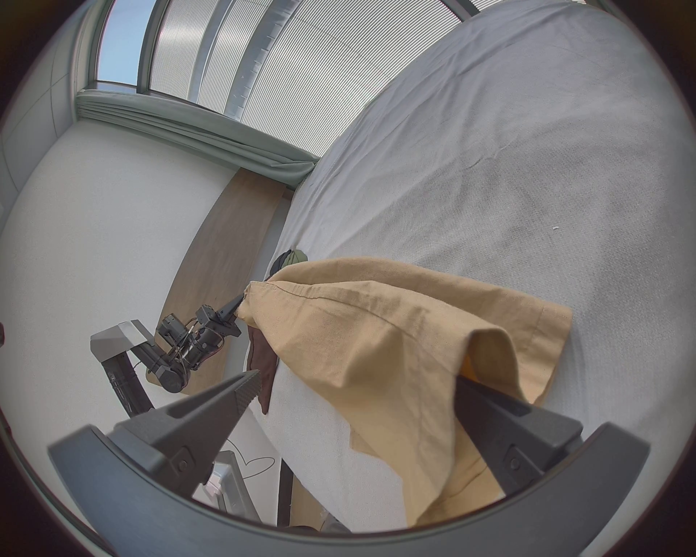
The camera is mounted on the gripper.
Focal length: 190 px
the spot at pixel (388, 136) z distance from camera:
391 millimetres
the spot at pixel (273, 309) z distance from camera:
225 millimetres
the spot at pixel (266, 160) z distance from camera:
1081 millimetres
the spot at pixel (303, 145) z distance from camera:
1119 millimetres
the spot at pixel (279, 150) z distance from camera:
1065 millimetres
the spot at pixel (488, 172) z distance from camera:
157 millimetres
